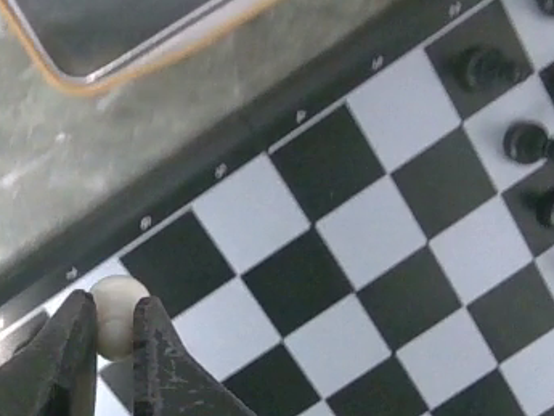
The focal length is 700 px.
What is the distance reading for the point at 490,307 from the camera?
0.285 m

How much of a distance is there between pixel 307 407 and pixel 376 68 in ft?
0.424

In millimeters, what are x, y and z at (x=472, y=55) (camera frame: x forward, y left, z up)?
(254, -65, 52)

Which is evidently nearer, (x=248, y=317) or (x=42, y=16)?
(x=42, y=16)

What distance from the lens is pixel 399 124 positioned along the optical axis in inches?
10.07

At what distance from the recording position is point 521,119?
269mm

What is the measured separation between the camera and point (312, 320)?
26.5 cm

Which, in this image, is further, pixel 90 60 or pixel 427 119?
pixel 427 119

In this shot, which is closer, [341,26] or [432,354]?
[341,26]

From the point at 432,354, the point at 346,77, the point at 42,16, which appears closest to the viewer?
the point at 42,16

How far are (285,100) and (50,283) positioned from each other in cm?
10.3

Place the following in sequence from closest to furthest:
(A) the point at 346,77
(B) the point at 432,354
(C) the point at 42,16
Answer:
(C) the point at 42,16 → (A) the point at 346,77 → (B) the point at 432,354

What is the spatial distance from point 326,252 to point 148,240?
66mm

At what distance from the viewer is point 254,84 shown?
25.4 cm

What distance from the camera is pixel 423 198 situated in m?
0.265

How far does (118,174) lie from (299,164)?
0.065 meters

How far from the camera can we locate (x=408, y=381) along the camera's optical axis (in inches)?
11.15

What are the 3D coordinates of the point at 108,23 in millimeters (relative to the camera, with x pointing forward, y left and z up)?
(232, 58, 63)

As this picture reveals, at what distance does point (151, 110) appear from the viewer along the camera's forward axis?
245 millimetres

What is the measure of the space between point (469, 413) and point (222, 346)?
10.8 cm

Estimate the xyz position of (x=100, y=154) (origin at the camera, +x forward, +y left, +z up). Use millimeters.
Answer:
(244, 64, 19)

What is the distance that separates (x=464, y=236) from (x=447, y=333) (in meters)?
0.039

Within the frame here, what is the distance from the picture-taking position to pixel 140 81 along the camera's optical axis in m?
0.241
